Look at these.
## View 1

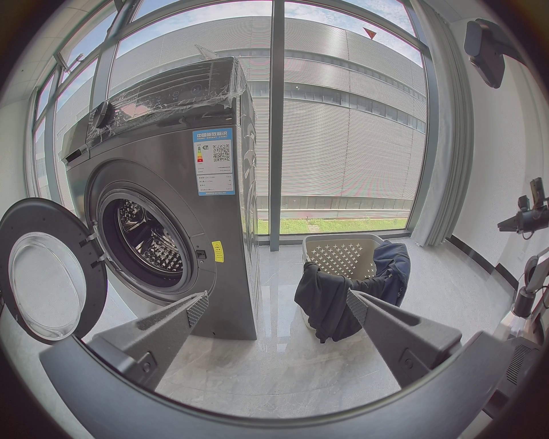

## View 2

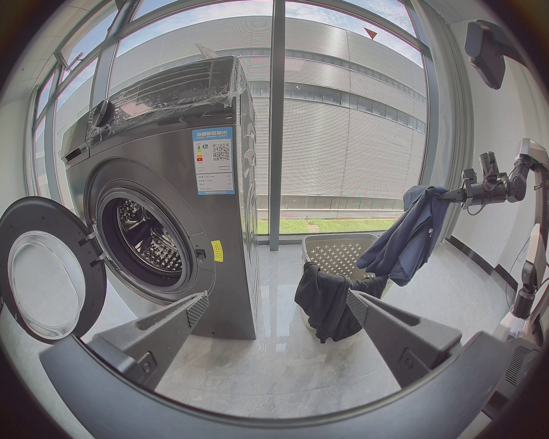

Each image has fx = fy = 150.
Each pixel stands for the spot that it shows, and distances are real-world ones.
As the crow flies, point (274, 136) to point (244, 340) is 101.2 centimeters.
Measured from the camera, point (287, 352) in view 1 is 46.1 centimeters away.
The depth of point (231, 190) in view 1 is 24.6 centimeters.
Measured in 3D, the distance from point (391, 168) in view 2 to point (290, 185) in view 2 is 92.4 centimeters.
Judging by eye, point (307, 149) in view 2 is 95.1 centimeters from the camera.
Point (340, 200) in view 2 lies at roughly 114.1 centimeters from the camera.
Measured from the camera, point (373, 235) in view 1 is 61.1 centimeters away.
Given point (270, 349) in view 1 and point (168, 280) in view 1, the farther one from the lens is point (270, 349) in view 1.
